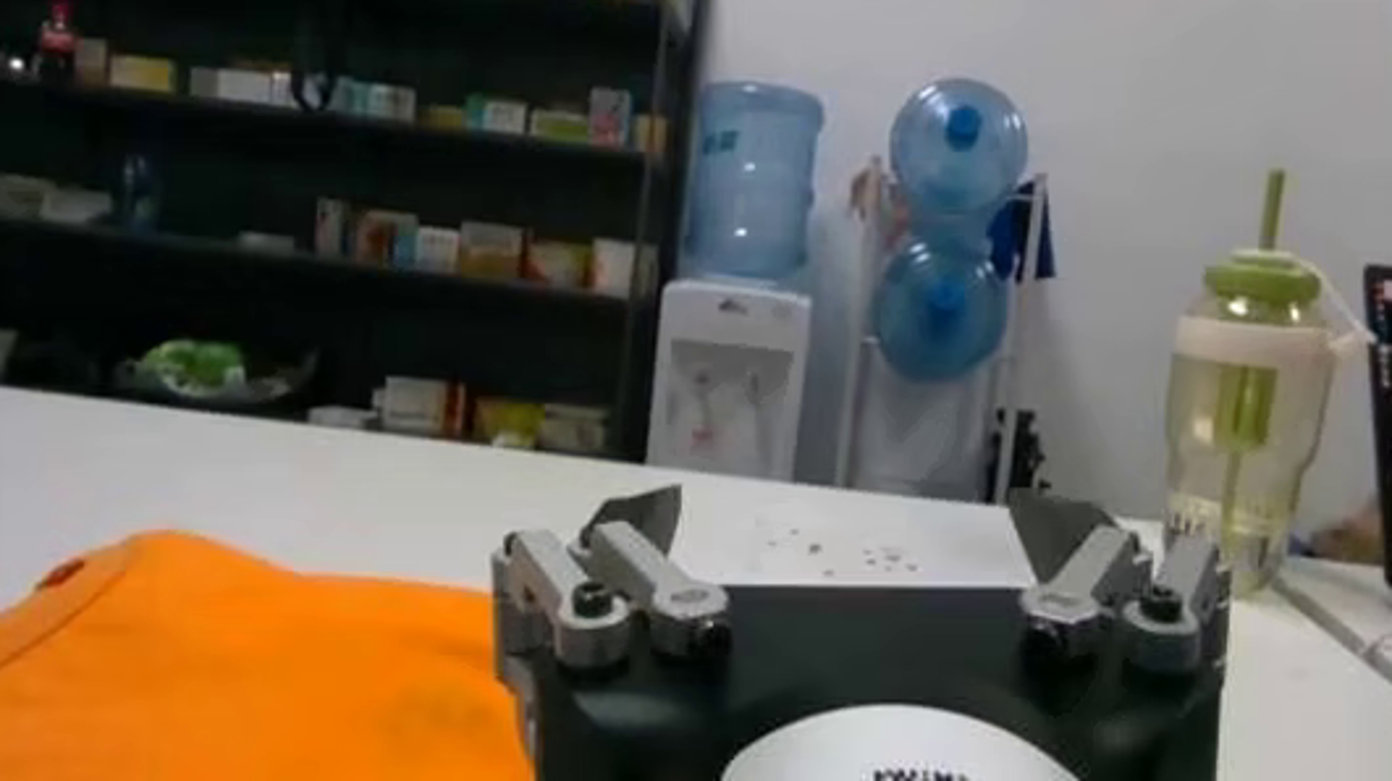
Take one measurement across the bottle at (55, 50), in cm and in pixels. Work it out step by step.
Physical size ≈ 17.5 cm
Edges: (55, 1), (55, 82)
Apparent size = 82 − 1 = 81 px
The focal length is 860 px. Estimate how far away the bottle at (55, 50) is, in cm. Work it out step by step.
Depth = focal length × physical size ÷ apparent size = 860 × 17.5 ÷ 81 = 185.8 cm
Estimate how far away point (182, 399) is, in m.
1.85
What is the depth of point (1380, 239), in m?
2.01
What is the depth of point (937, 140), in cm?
160.2
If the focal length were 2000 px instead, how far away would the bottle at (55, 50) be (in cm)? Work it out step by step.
Depth = focal length × physical size ÷ apparent size = 2000 × 17.5 ÷ 81 = 432.1 cm
